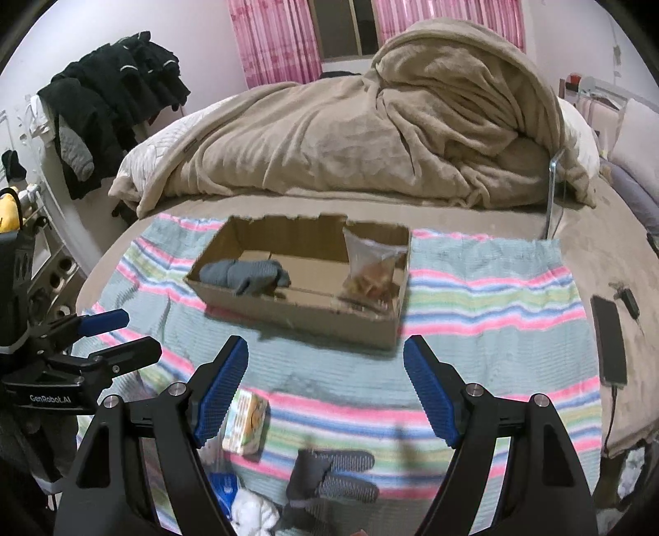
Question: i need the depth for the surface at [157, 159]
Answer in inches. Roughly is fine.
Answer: About 22 inches.

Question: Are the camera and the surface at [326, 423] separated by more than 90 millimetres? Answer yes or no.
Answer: Yes.

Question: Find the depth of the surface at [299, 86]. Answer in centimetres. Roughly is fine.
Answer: About 65 centimetres.

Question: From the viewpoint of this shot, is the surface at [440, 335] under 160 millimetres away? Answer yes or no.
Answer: No.

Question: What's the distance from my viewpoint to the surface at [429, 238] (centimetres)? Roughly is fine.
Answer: About 35 centimetres.

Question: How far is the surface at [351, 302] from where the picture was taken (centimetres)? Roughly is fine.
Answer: About 28 centimetres.

